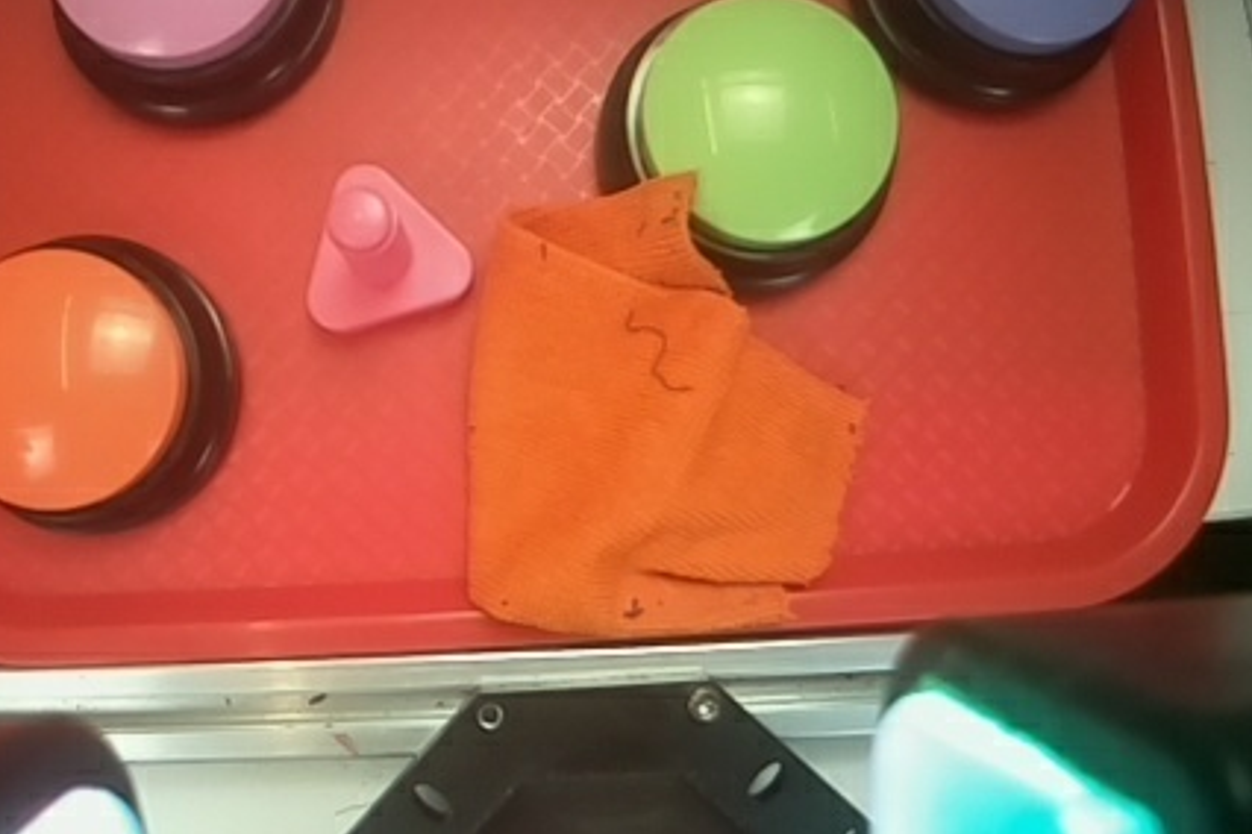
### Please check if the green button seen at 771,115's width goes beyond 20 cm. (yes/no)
no

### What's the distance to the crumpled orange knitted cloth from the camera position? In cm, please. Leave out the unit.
27

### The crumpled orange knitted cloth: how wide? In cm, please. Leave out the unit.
12

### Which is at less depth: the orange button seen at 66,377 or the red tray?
orange button

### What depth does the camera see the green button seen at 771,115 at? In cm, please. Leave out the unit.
26

